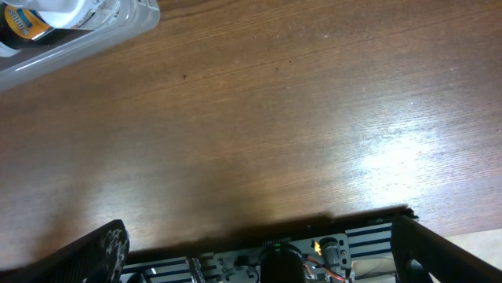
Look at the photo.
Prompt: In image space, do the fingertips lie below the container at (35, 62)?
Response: Yes.

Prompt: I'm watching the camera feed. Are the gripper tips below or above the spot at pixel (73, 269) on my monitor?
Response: Above.

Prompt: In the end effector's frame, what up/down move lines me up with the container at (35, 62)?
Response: Up by 2.8 cm.

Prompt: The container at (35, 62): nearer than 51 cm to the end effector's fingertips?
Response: Yes.

